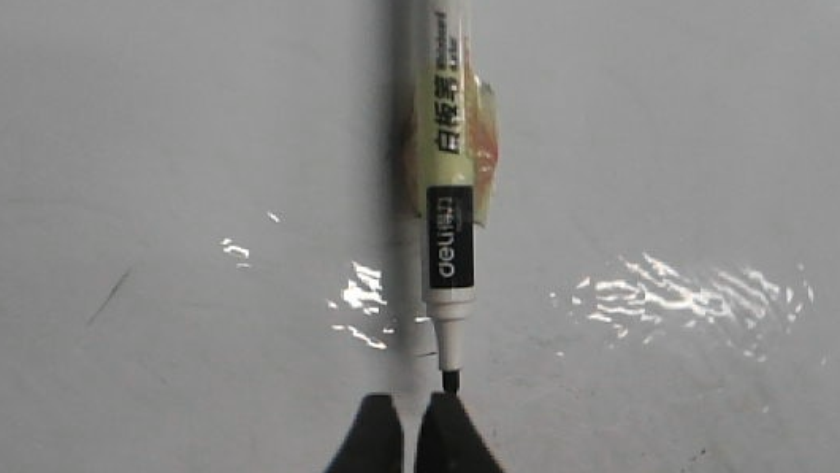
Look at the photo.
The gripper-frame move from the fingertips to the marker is one centimetre right, one centimetre up and eleven centimetres forward.
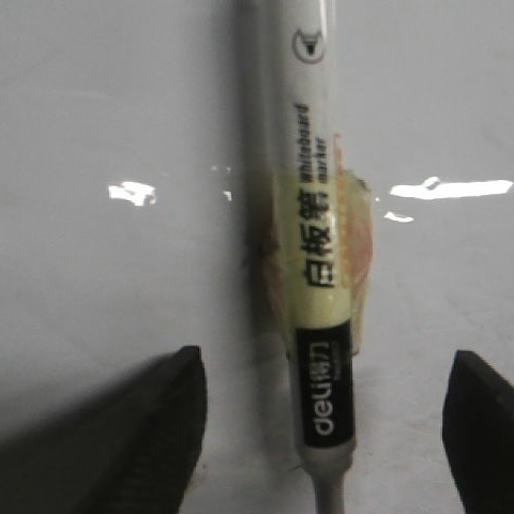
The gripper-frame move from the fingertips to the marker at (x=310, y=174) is zero centimetres left, five centimetres up and one centimetre forward.
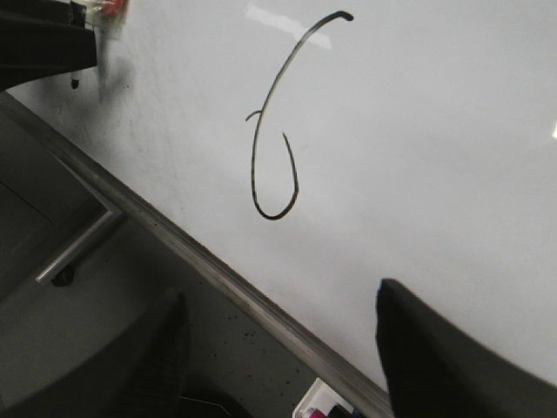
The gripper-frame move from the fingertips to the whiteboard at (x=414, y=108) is six centimetres right, four centimetres up and nine centimetres forward.
